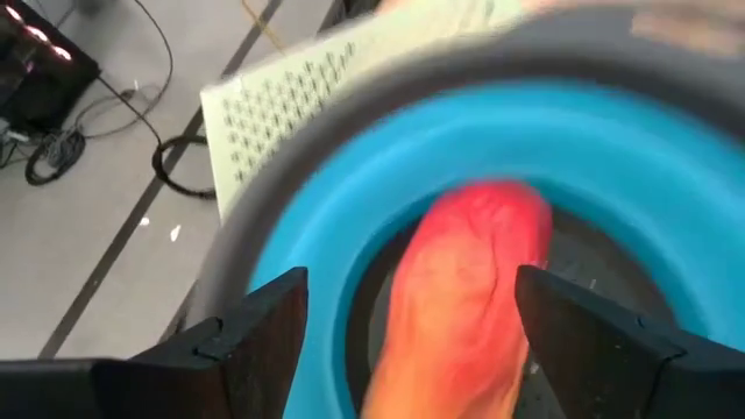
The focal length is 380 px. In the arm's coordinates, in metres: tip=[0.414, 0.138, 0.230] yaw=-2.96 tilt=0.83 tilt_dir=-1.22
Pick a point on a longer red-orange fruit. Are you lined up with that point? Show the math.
Longer red-orange fruit: at (465, 303)
Going straight down, the gripper lands at: (418, 300)
Gap right in the picture ≈ 0.016 m
Gap up in the picture ≈ -0.002 m
Picture right, in the arm's axes = (cos(yaw), sin(yaw)) = (cos(-2.96), sin(-2.96)) = (-0.984, -0.181)
Picture up, in the arm's axes = (-sin(yaw), cos(yaw)) = (0.181, -0.984)
Move = gap right · picture right + gap up · picture up = 0.016 · (-0.984, -0.181) + (-0.002) · (0.181, -0.984) = (-0.016, -0.001) m
Goal = tip + move = (0.414, 0.138) + (-0.016, -0.001) = (0.398, 0.137) m
Length of the move = √((-0.016)² + (-0.001)²) = 0.016 m
Lined up (within 0.02 m)? 0.016 < 0.02, so yes
